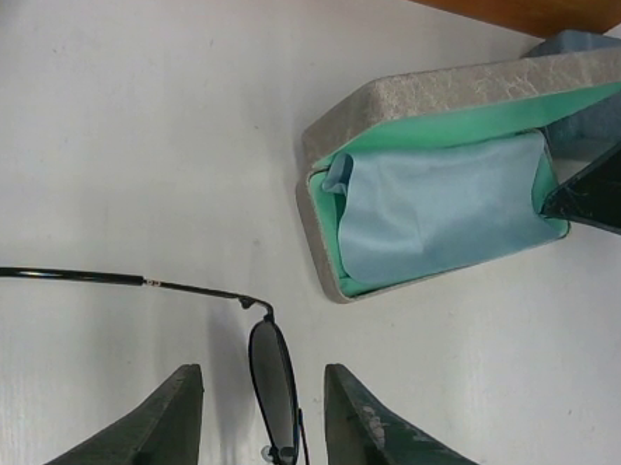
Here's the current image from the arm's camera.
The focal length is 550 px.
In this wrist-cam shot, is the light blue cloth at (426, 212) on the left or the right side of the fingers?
right
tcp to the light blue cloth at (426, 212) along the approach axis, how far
roughly 14.4 cm
